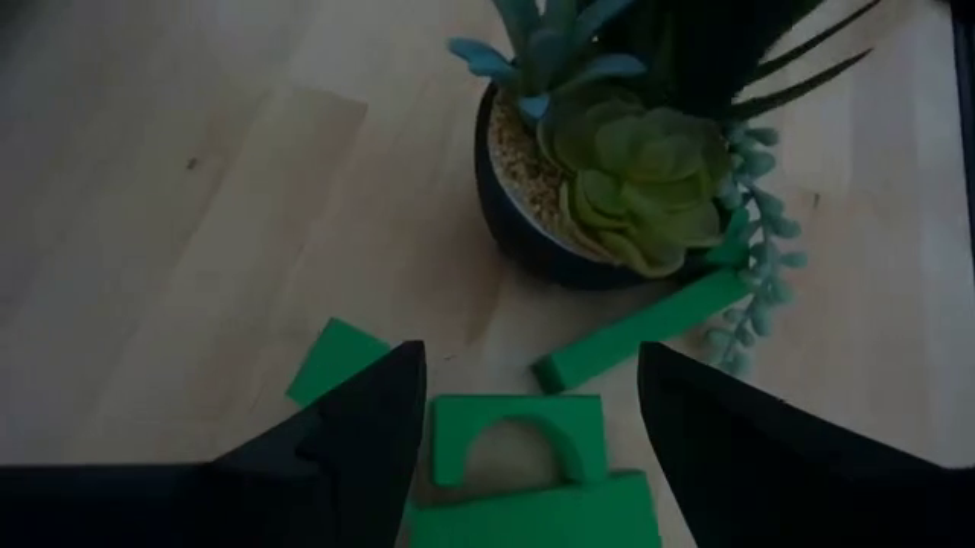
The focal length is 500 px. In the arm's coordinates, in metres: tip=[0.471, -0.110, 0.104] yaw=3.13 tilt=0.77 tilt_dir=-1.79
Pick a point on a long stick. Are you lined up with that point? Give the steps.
Long stick: at (640, 329)
Where the gripper would land if lowered straight down: (483, 408)
Gap right in the picture ≈ 0.065 m
Gap up in the picture ≈ 0.034 m
Picture right, in the arm's axes = (cos(yaw), sin(yaw)) = (cos(3.13), sin(3.13)) = (-1.000, 0.012)
Picture up, in the arm's axes = (-sin(yaw), cos(yaw)) = (-0.012, -1.000)
Move = gap right × picture right + gap up × picture up = 0.065 × (-1.000, 0.012) + 0.034 × (-0.012, -1.000) = (-0.065, -0.033) m
New position = tip + move = (0.471, -0.110) + (-0.065, -0.033) = (0.406, -0.143) m
Length of the move = √((-0.065)² + (-0.033)²) = 0.073 m
Lined up (within 0.02 m)? 0.073 ≥ 0.02, so no
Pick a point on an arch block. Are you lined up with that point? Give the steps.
Arch block: at (518, 442)
Where the gripper would land if lowered straight down: (483, 408)
Gap right in the picture ≈ 0.019 m
Gap up in the picture ≈ -0.008 m
Picture right, in the arm's axes = (cos(yaw), sin(yaw)) = (cos(3.13), sin(3.13)) = (-1.000, 0.012)
Picture up, in the arm's axes = (-sin(yaw), cos(yaw)) = (-0.012, -1.000)
Move = gap right × picture right + gap up × picture up = 0.019 × (-1.000, 0.012) + (-0.008) × (-0.012, -1.000) = (-0.019, 0.008) m
New position = tip + move = (0.471, -0.110) + (-0.019, 0.008) = (0.452, -0.102) m
Length of the move = √((-0.019)² + 0.008²) = 0.021 m
Lined up (within 0.02 m)? 0.021 ≥ 0.02, so no
